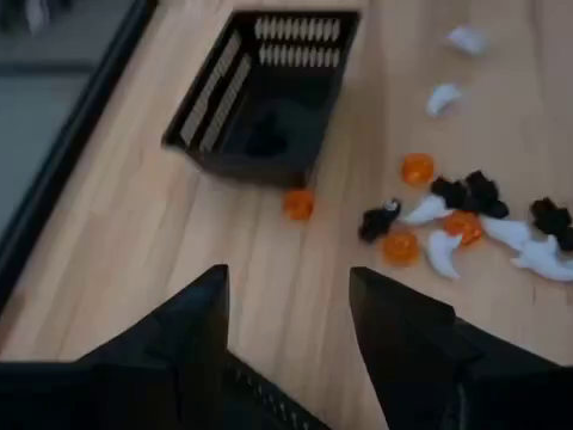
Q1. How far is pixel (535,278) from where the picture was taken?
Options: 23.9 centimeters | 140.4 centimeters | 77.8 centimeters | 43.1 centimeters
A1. 23.9 centimeters

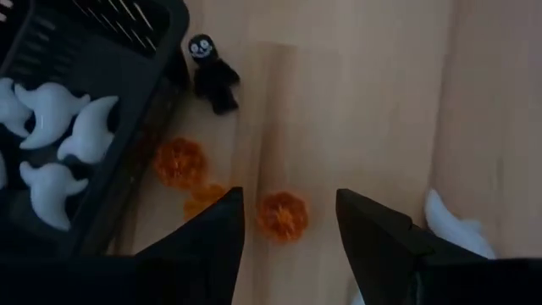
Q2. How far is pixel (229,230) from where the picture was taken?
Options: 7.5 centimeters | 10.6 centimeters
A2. 7.5 centimeters

